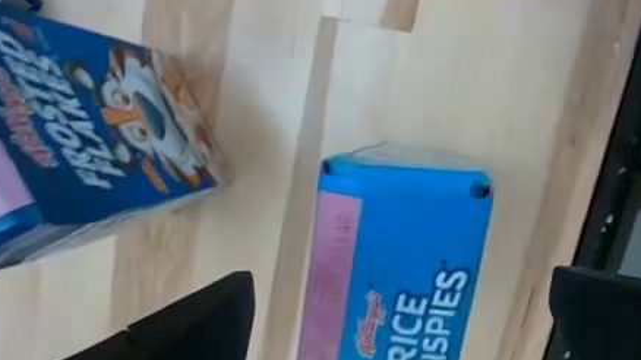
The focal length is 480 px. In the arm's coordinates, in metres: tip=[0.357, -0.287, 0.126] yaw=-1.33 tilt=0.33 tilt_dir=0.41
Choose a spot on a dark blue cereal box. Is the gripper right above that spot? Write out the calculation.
Dark blue cereal box: pixel (403, 196)
Going straight down, the gripper lands at: (400, 290)
Gap right in the picture ≈ 0.000 m
Gap up in the picture ≈ 0.023 m
Picture right, in the arm's axes = (cos(yaw), sin(yaw)) = (cos(-1.33), sin(-1.33)) = (0.238, -0.971)
Picture up, in the arm's axes = (-sin(yaw), cos(yaw)) = (0.971, 0.238)
Move = gap right * picture right + gap up * picture up = 0.000 * (0.238, -0.971) + 0.023 * (0.971, 0.238) = (0.022, 0.005) m
Target = tip + move = (0.357, -0.287) + (0.022, 0.005) = (0.379, -0.282) m
Length of the move = sqrt(0.022^2 + 0.005^2) = 0.023 m
Lined up (within 0.02 m)? 0.023 >= 0.02, so no
